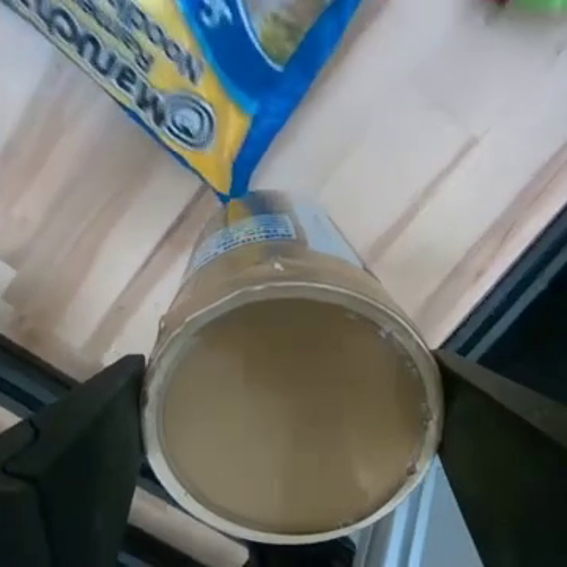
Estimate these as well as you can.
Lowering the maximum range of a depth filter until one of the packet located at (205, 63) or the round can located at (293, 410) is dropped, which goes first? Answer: the packet
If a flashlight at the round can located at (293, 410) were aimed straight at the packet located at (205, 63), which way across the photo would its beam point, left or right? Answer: left
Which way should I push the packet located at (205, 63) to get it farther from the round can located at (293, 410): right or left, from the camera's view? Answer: left
